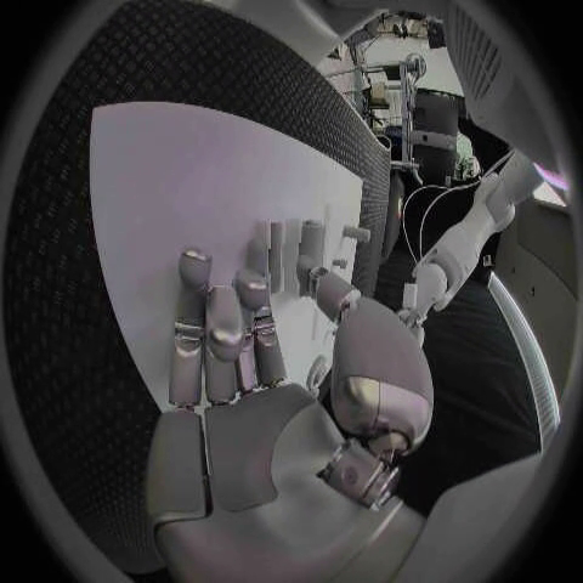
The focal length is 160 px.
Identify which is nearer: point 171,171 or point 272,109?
point 171,171

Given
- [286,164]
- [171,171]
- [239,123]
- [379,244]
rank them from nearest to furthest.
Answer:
1. [171,171]
2. [239,123]
3. [286,164]
4. [379,244]

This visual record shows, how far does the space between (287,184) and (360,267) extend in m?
0.32

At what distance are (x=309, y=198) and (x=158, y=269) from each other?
15.4 centimetres

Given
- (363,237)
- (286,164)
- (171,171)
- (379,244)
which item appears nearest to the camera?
(171,171)

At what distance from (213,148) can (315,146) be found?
125 mm

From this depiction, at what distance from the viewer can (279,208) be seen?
142mm

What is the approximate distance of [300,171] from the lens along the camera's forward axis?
0.494 feet

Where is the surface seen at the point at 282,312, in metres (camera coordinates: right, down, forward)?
(-0.005, 0.020, 0.183)

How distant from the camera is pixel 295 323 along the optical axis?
21.2cm

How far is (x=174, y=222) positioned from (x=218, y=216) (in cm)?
3.0

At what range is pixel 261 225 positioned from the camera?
0.432ft

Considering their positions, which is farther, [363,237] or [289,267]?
[363,237]

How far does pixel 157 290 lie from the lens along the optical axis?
0.08 metres

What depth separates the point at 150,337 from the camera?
3.22 inches

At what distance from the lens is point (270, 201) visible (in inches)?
5.19

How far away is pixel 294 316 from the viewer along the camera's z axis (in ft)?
0.67

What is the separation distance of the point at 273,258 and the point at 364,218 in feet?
1.03

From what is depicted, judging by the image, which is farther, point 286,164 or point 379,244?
point 379,244

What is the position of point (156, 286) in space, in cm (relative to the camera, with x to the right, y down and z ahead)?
(-8.0, -0.2, 8.0)

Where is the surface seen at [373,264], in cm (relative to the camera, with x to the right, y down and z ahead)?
(30.9, -7.6, 53.4)

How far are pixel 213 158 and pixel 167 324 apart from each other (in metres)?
0.09

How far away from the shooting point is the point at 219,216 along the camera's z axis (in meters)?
0.10
